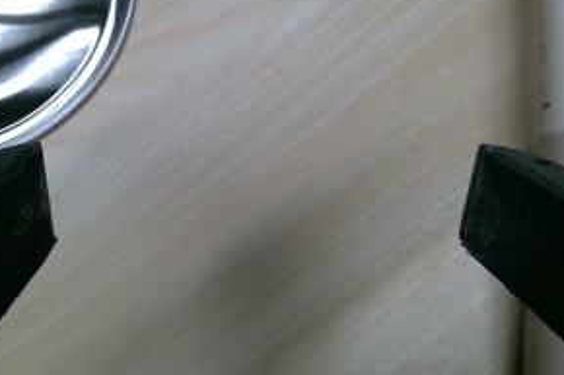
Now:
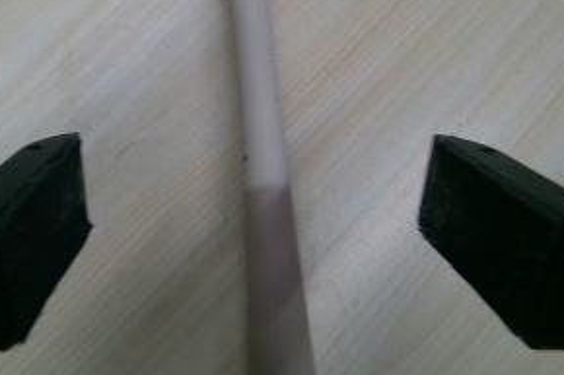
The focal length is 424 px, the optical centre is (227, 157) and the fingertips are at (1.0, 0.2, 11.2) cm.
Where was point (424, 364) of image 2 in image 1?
out of view
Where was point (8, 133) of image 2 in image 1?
[304, 64]
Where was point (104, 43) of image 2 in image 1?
out of view
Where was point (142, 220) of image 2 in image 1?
[418, 155]
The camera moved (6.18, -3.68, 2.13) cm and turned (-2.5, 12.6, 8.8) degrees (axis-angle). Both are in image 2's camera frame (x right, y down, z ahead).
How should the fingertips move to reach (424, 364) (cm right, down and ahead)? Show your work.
Match in image 1: out of view, so can't triangulate
Depth by eye ≈ 14.3 cm
Right of the camera = (x - centre x) · depth / focal length = (424 - 227) · 14.3 / 424 = 6.6 cm
Down from the camera = (y - centre y) · depth / focal length = (364 - 157) · 14.3 / 424 = 7.0 cm
From the fingertips = (right, down, depth) - fingertips = (6.6, 7.0, 14.3) - (1.0, 0.2, 11.2) = (5.6, 6.8, 3.1) cm
Between the fingers? no
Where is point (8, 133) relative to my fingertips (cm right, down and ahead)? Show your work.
Match in image 1: (304, 64)
Lens distortion: small
Without the rotation = (304, 64) rotated by (2.5, -12.6, -8.8) degrees = (194, 42)
Parallax in x = 194 - 8 = 186 px
Pixels from centre = 194 - 227 = -33 px
Depth = (focal length · move right - pixels from centre · move ahead) / parallax = (424 · 6.18 - (-33) · 2.13) / 186 = (2620.32 - (-70.29)) / 186 = 2690.61 / 186 = 14.5 cm
Right of the camera = (x - centre x) · depth / focal length = (8 - 227) · 14.5 / 424 = -7.5 cm
Down from the camera = (y - centre y) · depth / focal length = (133 - 157) · 14.5 / 424 = -0.8 cm
From the fingertips = (right, down, depth) - fingertips = (-7.5, -0.8, 14.5) - (1.0, 0.2, 11.2) = (-8.5, -1.0, 3.3) cm
Between the fingers? no
